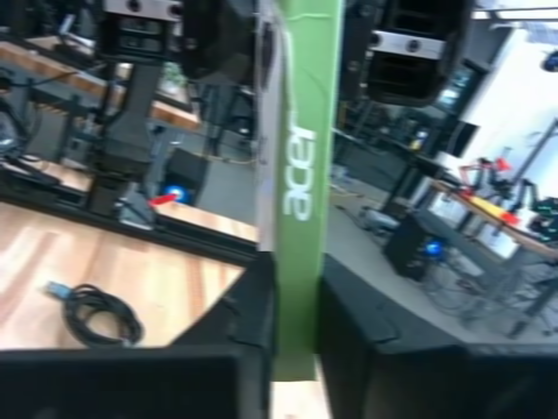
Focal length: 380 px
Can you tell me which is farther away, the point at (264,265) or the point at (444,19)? Of the point at (264,265) and the point at (444,19), the camera is farther from the point at (444,19).
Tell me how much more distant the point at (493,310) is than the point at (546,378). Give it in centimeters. Relative to the point at (546,378), the point at (493,310) is further back by 305.7 cm.
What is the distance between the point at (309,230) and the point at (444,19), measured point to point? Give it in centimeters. The point at (309,230) and the point at (444,19) are 16.9 cm apart.
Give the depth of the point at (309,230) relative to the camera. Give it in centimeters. The estimated depth of the point at (309,230) from the camera is 8.4 cm.
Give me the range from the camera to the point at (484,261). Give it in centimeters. The point at (484,261) sits 302.2 cm from the camera.
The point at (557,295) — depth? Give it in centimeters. Looking through the camera, the point at (557,295) is about 303.9 cm away.
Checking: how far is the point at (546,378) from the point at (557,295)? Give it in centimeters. distance from the point at (546,378) to the point at (557,295) is roughly 375.0 cm
